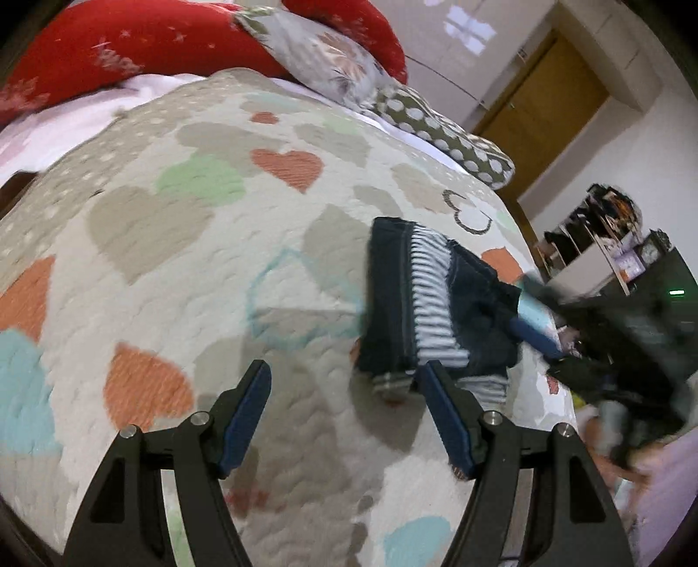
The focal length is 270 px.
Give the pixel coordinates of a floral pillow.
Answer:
(323, 52)

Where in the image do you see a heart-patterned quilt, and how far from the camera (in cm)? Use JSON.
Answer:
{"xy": [196, 262], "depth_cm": 18.1}

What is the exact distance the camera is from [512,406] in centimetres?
23.6

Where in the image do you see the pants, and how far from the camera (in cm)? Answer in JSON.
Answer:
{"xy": [419, 301], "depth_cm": 18.0}

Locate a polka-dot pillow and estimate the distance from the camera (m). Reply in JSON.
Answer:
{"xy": [441, 131], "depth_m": 0.560}

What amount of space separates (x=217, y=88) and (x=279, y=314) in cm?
46.3

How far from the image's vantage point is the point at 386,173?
1.257ft

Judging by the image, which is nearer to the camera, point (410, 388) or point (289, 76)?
point (410, 388)

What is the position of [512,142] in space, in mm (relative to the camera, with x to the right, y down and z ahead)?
(1744, -1574, 2084)

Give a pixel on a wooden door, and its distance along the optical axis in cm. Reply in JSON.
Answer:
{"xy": [541, 109], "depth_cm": 167.3}

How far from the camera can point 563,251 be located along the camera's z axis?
5.273ft

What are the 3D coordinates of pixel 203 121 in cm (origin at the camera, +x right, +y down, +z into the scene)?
(-20.1, -24.2, 28.2)

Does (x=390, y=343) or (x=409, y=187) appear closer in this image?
(x=390, y=343)

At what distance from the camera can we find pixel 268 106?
36.4 cm

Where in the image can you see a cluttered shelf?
(602,236)

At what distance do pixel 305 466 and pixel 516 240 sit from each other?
0.574 m

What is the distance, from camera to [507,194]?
2.576m

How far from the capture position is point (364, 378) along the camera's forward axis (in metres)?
0.188

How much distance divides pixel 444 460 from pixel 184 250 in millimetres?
264

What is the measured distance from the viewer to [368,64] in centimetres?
57.1

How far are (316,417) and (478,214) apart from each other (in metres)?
0.453

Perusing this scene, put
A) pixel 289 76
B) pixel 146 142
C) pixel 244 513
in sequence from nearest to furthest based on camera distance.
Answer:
pixel 244 513 < pixel 146 142 < pixel 289 76

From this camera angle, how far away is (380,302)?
0.193 meters
